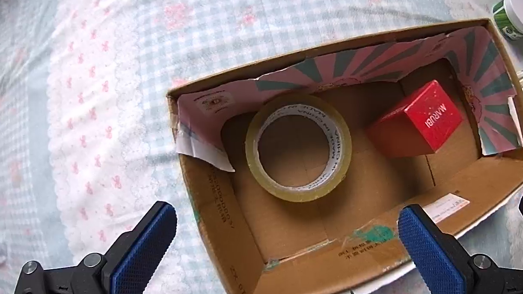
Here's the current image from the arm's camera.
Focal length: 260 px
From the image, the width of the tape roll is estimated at ten centimetres.
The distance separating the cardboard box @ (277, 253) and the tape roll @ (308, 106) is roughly seventeen centimetres.
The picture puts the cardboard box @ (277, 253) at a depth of twenty-eight centimetres.
